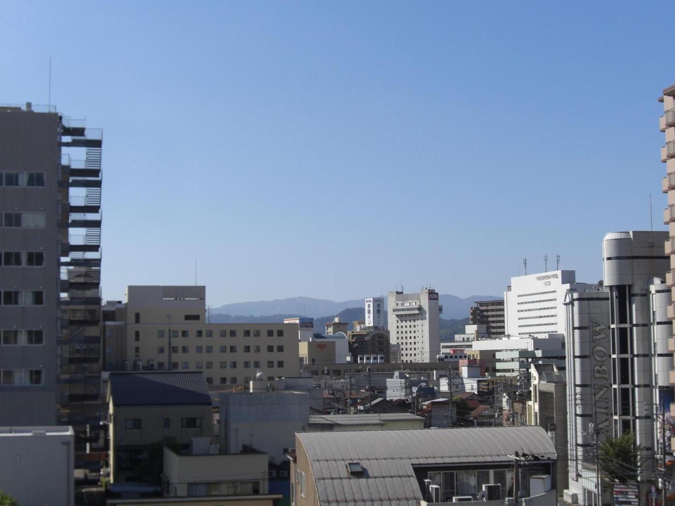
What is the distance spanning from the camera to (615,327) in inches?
2897

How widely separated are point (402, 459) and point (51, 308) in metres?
37.0

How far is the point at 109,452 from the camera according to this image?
242 ft

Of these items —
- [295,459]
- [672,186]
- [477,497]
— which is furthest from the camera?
[672,186]

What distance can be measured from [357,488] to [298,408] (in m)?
26.5

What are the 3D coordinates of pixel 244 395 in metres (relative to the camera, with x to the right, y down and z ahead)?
(-6.37, 9.73, 63.55)

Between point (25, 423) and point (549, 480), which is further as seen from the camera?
point (25, 423)

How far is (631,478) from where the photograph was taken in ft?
226

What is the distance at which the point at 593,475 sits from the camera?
233ft

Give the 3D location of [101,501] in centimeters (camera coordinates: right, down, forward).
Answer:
(-1460, 1538, 5780)

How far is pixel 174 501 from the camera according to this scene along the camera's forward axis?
4538 centimetres

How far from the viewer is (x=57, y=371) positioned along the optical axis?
67778 millimetres

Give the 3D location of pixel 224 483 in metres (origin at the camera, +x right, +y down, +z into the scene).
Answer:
(-6.02, 12.24, 49.46)

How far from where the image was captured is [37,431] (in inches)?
1940

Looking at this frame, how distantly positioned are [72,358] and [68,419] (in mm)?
5443

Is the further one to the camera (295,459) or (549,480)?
(295,459)

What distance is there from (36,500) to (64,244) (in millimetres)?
29325

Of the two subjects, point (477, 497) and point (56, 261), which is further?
point (56, 261)

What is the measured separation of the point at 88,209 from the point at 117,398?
51.0ft

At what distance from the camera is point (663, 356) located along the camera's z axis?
228 ft

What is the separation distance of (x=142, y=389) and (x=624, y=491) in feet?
117

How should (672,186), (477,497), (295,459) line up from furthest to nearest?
(672,186) → (295,459) → (477,497)

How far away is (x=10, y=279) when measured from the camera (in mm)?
66790
